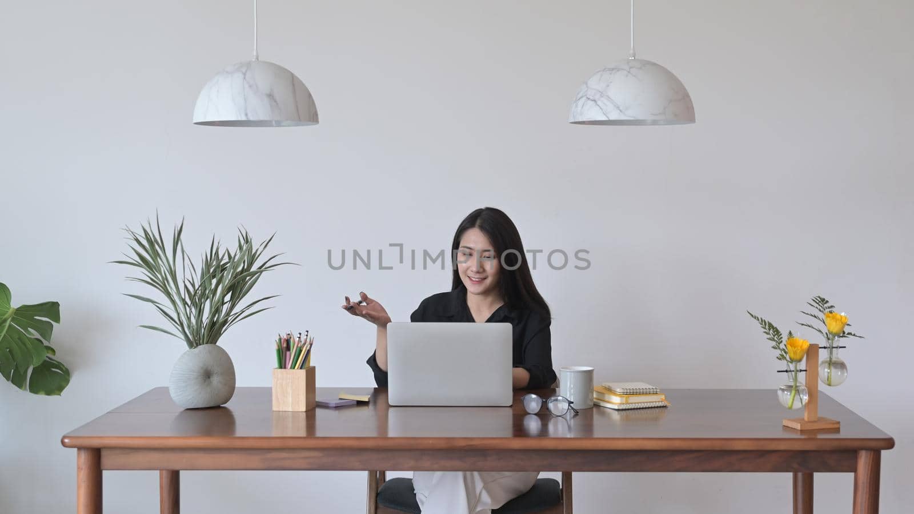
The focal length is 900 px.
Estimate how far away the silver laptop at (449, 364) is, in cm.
250.0
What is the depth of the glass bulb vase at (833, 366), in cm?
234.8
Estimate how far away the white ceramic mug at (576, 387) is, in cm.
247.9
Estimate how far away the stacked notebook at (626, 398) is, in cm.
251.8
